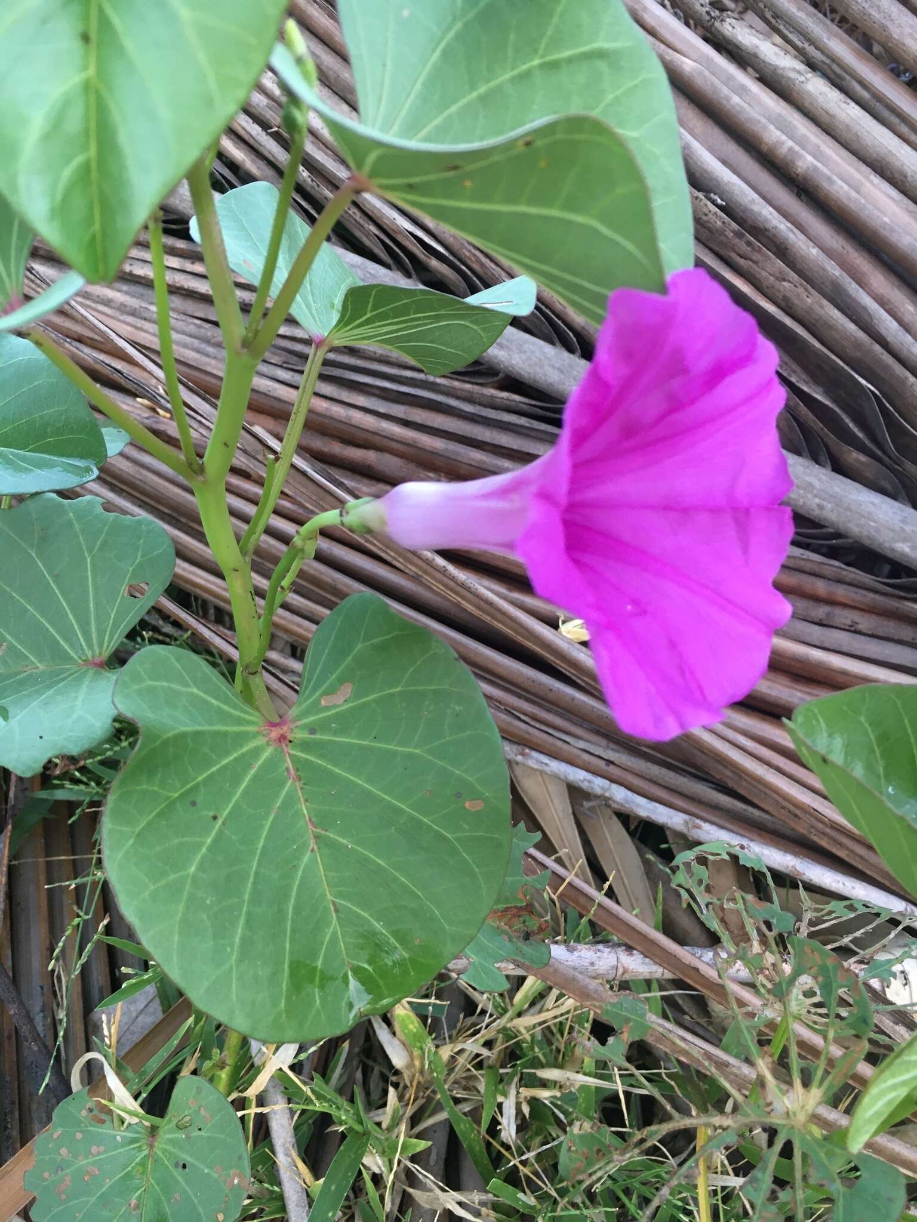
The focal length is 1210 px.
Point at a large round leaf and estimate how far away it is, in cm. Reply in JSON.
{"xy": [308, 825], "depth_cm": 17.8}
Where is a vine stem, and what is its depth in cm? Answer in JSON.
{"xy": [168, 343], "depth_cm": 16.6}
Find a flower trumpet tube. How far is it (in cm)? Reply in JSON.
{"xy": [646, 506], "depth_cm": 16.4}
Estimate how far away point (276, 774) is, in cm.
18.1
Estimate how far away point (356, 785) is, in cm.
18.1
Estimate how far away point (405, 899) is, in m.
0.174
